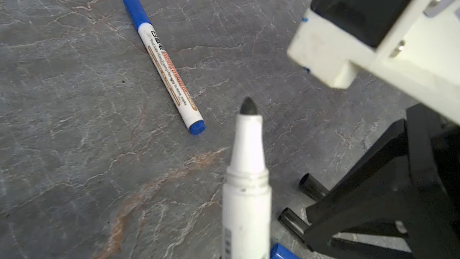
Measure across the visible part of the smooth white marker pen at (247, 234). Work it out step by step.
Real size ≈ 1.3 cm
Endpoints: (222, 234), (270, 235)
Apparent size = sqrt((270 - 222)^2 + (235 - 234)^2) = 48 px
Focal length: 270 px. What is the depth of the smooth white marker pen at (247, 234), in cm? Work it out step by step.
Distance from the camera = focal length * real size / apparent size = 270 * 1.3 / 48 = 7.3 cm
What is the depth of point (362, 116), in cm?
30.8
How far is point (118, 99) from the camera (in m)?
0.210
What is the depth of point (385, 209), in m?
0.115
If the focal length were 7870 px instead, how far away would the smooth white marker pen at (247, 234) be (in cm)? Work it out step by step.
Distance from the camera = focal length * real size / apparent size = 7870 * 1.3 / 48 = 213.1 cm
